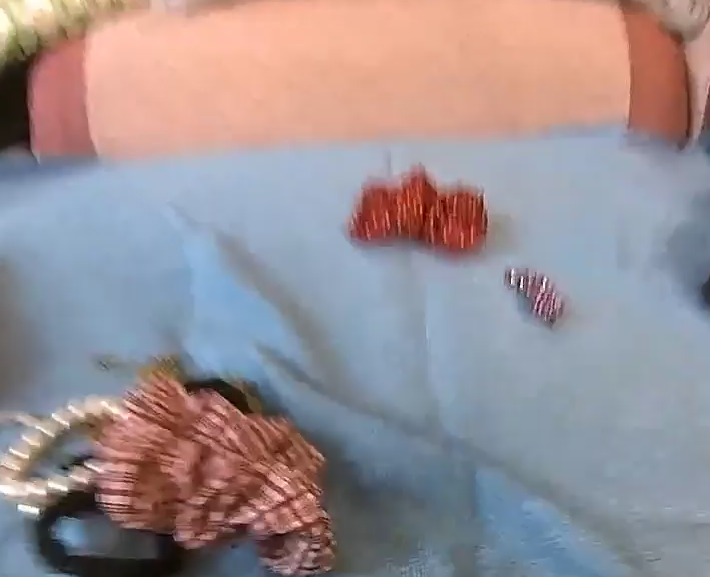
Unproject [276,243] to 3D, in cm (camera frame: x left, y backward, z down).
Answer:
(5.5, -43.3, -3.2)

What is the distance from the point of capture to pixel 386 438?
0.257 m

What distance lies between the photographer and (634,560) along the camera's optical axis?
0.195 m

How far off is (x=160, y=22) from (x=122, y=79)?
80mm

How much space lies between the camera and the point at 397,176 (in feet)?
1.826

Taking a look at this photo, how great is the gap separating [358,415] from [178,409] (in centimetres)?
8.4

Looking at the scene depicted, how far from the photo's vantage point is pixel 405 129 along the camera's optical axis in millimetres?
690

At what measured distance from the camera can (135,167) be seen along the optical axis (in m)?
0.624

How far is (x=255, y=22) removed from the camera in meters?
0.658

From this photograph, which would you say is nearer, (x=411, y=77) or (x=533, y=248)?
(x=533, y=248)

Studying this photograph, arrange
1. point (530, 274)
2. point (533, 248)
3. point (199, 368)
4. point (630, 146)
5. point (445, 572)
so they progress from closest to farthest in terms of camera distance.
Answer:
point (445, 572) < point (199, 368) < point (530, 274) < point (533, 248) < point (630, 146)

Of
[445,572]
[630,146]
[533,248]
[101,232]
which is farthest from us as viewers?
[630,146]

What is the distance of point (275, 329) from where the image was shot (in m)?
0.333

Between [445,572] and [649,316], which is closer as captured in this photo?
[445,572]

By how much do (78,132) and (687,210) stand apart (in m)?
0.658

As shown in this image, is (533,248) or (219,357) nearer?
(219,357)

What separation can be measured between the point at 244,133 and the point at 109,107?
6.59 inches

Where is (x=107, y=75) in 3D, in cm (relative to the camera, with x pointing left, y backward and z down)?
(28.7, -65.9, -26.4)

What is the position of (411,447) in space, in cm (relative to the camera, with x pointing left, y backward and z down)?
(-2.4, -25.3, 6.7)

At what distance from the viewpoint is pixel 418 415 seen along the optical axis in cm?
27.6

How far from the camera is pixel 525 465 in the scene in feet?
0.800

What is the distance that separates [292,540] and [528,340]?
187 mm

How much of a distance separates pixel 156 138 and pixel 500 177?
1.274ft
